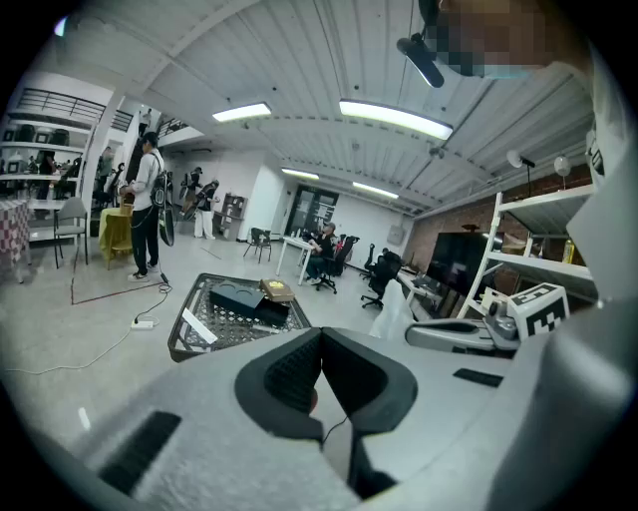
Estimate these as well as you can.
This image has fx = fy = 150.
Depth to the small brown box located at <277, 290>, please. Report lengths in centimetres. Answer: That's 89.3 cm.
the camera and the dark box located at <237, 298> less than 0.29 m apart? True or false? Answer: false
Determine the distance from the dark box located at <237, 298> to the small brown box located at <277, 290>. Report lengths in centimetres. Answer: About 28.0 cm apart.
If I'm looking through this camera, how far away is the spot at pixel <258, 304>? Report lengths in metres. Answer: 0.689 m or so.
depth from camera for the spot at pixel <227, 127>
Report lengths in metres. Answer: Somewhere near 2.542 m.
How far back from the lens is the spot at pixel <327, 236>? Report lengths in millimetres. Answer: 2827 mm.
